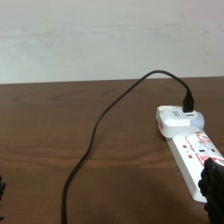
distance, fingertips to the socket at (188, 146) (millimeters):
268
